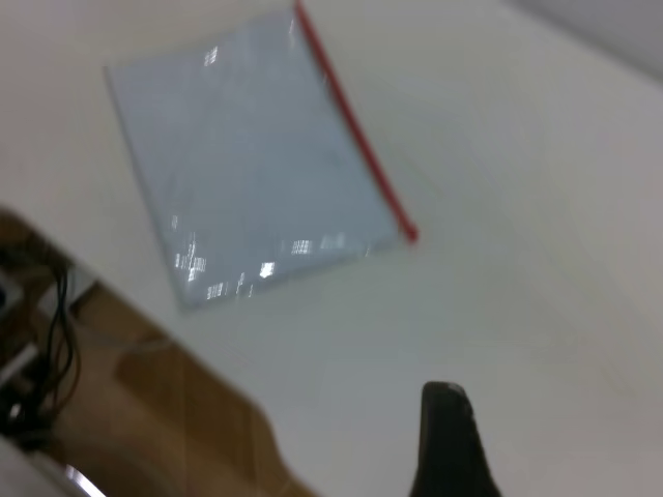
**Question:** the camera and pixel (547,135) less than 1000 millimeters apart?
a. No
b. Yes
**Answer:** b. Yes

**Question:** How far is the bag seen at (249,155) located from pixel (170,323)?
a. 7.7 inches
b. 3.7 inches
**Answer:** a. 7.7 inches

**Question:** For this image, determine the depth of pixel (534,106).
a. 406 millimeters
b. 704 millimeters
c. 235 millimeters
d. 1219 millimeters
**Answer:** b. 704 millimeters

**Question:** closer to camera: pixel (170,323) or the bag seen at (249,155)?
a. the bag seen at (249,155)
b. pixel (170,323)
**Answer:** b. pixel (170,323)

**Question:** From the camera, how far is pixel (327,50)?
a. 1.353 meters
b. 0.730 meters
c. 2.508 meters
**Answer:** b. 0.730 meters

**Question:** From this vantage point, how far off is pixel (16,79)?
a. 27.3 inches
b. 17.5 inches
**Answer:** a. 27.3 inches

